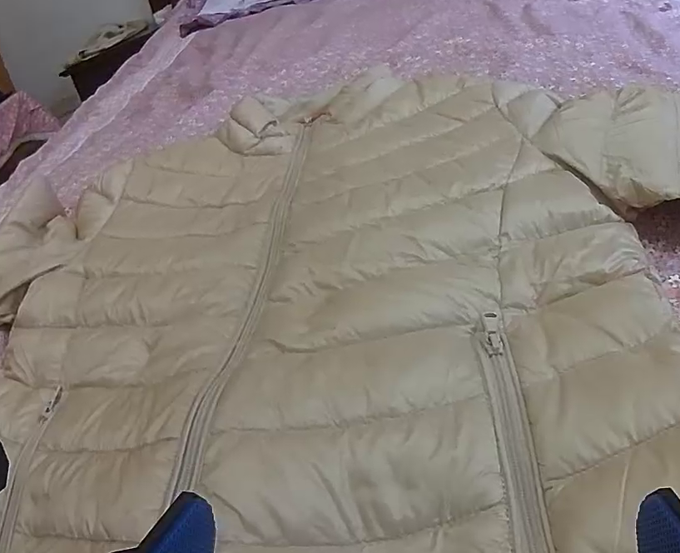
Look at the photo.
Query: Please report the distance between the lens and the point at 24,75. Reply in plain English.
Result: The depth is 201.4 centimeters.
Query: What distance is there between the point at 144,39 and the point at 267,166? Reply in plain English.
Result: Around 165.3 centimeters.
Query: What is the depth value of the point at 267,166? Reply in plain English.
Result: Maybe 42.0 centimeters.
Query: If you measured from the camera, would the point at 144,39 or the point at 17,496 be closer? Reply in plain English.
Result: The point at 17,496 is nearer the lens.
